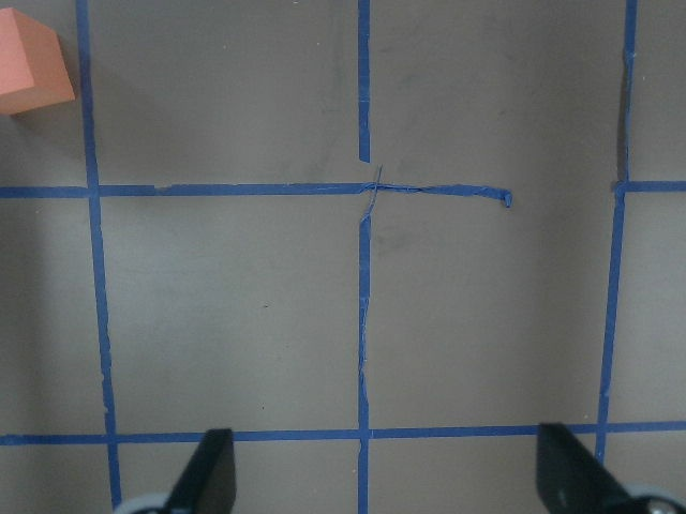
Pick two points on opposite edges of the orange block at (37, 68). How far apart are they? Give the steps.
Actual span ≈ 6.8 cm
Opposite edges: (37, 21), (37, 107)
Apparent span = 107 − 21 = 86 px
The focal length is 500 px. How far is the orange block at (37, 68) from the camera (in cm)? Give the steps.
Depth = focal length × actual span / apparent span = 500 × 6.8 / 86 = 39.5 cm
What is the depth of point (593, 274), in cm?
47.4
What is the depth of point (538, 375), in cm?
48.7
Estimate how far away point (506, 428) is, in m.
0.495
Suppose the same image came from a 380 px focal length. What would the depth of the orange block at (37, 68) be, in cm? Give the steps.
Depth = focal length × actual span / apparent span = 380 × 6.8 / 86 = 30.0 cm
